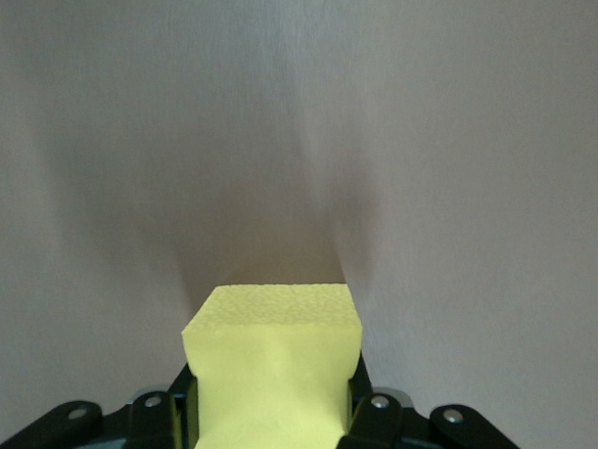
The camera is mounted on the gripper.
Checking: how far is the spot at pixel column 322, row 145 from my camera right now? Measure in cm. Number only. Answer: 17.7
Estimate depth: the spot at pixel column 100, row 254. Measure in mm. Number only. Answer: 181
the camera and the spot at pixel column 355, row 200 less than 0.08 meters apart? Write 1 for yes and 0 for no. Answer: 0
